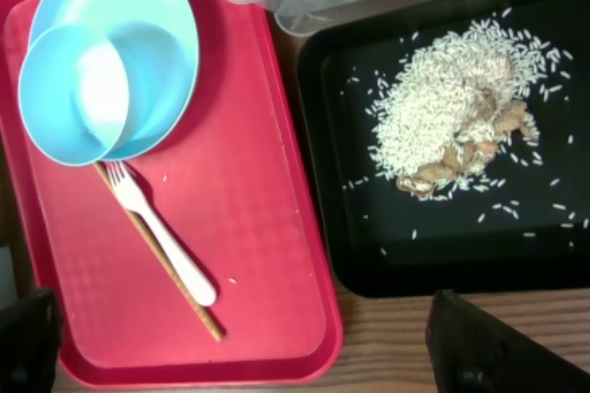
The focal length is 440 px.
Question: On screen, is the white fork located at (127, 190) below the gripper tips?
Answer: no

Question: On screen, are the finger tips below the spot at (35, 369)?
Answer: no

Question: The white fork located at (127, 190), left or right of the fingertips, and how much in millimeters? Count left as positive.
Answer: 108

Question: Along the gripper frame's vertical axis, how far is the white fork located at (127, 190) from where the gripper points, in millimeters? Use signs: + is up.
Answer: -128

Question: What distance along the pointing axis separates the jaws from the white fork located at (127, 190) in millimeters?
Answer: 275

